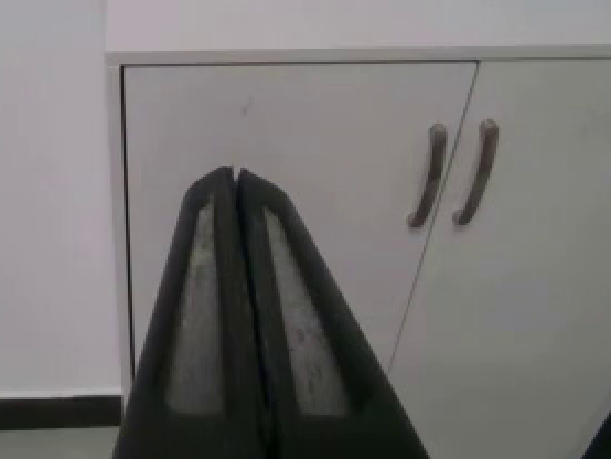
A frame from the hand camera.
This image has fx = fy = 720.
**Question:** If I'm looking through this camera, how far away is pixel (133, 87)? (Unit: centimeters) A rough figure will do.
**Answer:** 52 centimeters.

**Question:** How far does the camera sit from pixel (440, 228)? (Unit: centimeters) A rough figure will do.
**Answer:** 69 centimeters.

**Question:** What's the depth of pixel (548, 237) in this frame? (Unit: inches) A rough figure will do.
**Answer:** 29 inches.

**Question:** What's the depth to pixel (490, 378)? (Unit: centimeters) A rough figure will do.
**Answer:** 86 centimeters.

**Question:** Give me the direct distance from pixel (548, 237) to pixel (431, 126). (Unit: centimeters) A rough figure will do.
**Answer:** 19 centimeters.

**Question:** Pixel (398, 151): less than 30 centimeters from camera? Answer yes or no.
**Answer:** No.

